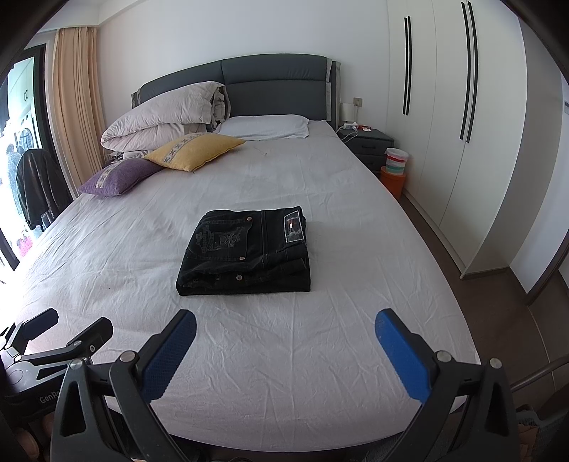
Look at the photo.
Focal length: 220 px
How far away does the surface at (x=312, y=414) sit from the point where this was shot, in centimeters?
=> Around 21.5 cm.
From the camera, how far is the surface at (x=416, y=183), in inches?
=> Close to 61.6 in.
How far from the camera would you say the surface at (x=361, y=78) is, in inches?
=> About 64.1 in from the camera.
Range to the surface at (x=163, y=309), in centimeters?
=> Its depth is about 34.6 cm.
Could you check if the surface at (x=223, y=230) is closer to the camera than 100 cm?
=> Yes
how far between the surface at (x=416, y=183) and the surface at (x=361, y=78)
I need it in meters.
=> About 1.209 m, straight-line.
